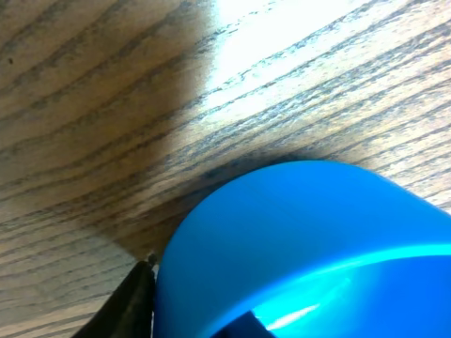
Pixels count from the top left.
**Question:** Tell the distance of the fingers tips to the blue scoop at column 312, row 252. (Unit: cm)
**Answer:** 5.0

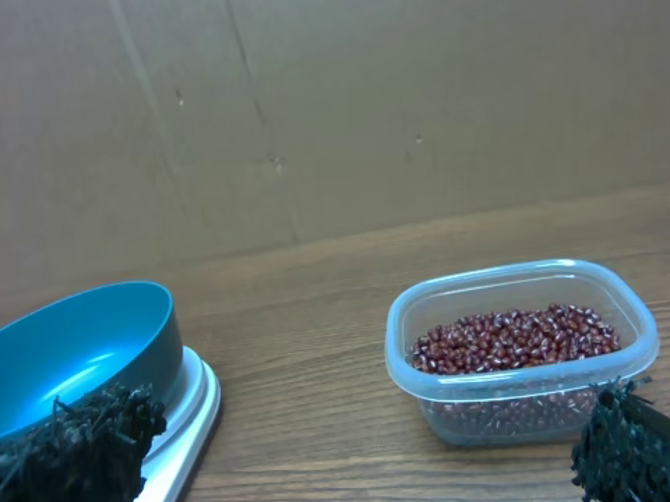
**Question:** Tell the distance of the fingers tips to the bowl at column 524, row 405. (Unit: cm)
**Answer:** 18.7

